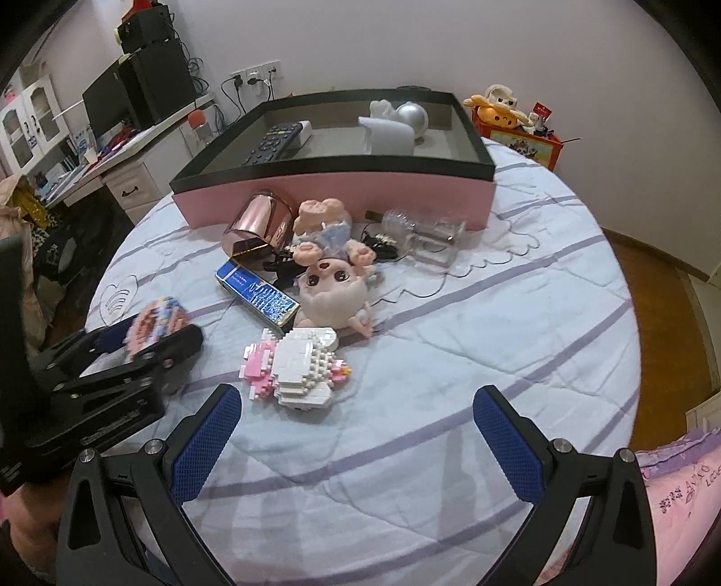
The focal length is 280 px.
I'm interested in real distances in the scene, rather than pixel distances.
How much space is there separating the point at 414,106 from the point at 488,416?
32.7 cm

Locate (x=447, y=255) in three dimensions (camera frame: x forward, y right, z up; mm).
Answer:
(182, 63, 37)

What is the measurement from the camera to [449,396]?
0.13m

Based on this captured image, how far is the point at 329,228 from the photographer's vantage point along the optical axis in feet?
0.50

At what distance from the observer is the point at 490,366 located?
0.459 ft

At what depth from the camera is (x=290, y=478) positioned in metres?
0.12

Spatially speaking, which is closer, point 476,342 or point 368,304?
point 476,342

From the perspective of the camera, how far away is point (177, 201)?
0.704 ft

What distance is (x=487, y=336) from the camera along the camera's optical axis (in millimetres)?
150

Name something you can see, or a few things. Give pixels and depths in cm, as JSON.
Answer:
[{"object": "pink doll", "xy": [333, 288], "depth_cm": 14.7}, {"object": "blue packet", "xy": [256, 290], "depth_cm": 17.3}, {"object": "striped bed sheet", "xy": [495, 315], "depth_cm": 15.7}, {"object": "remote", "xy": [272, 142], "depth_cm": 26.1}, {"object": "pink box", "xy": [360, 198], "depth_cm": 19.5}, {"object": "rose-gold cup", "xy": [259, 222], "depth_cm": 17.9}]

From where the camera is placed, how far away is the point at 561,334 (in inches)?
5.62

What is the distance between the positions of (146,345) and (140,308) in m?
0.08

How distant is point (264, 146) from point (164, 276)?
6.97 inches

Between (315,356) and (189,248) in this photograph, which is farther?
(189,248)

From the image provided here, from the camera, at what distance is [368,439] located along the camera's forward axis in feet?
0.41

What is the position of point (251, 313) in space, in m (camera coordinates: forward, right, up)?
(0.178, -0.070, -0.003)

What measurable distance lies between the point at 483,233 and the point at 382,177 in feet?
0.29

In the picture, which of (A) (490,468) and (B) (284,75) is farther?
(B) (284,75)
